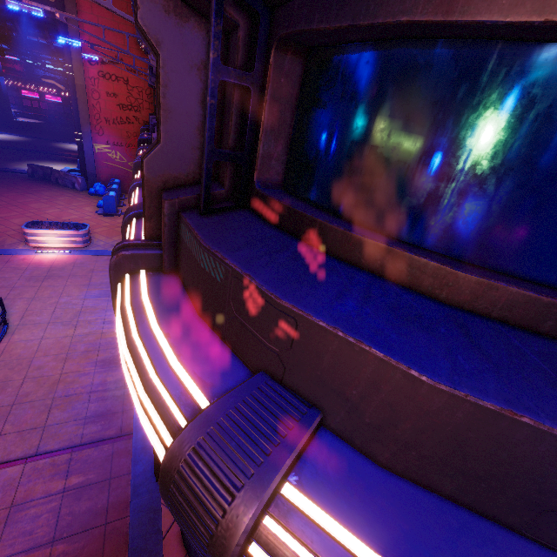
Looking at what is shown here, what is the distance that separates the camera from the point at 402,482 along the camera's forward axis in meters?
1.47

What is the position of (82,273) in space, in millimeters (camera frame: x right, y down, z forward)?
(-7498, -183, 10641)

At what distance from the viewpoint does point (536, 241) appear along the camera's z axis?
147 centimetres

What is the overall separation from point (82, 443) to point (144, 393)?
5.54 meters

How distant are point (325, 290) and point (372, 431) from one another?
79cm

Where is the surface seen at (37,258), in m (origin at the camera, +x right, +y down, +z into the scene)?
(-9.50, -0.81, 11.00)

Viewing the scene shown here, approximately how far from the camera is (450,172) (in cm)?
154

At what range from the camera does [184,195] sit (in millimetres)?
2545

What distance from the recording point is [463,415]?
1.22 m

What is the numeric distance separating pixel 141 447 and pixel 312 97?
22.2 ft

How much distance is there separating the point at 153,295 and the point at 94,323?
763 centimetres

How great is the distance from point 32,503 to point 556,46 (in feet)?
26.1

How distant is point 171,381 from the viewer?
1764 millimetres

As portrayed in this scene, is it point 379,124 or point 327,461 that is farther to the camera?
point 379,124

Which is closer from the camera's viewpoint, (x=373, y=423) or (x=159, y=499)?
(x=373, y=423)

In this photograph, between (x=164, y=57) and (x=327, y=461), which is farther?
(x=164, y=57)

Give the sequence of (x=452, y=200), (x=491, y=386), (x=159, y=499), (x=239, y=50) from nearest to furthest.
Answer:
(x=491, y=386)
(x=452, y=200)
(x=239, y=50)
(x=159, y=499)

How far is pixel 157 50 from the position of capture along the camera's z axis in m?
2.24

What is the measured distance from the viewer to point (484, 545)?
1.29m

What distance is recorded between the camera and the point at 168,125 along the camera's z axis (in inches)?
99.4

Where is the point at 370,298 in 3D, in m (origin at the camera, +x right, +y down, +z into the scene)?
(0.53, 0.11, 1.59)

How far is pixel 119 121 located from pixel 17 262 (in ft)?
40.1

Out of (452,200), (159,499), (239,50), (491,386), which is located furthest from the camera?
(159,499)
